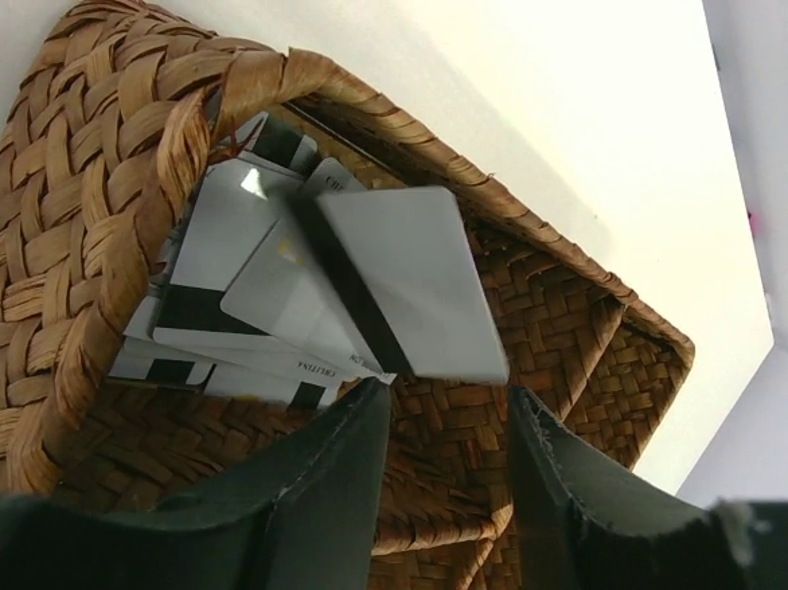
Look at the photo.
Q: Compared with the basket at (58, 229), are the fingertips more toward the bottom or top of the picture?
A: The fingertips are nearer the bottom of the picture than the basket at (58, 229).
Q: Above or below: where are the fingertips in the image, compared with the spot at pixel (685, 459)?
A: The fingertips appear above the spot at pixel (685, 459) in the image.
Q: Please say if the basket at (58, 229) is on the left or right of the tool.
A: With the gripper as reference, the basket at (58, 229) sits to the left.
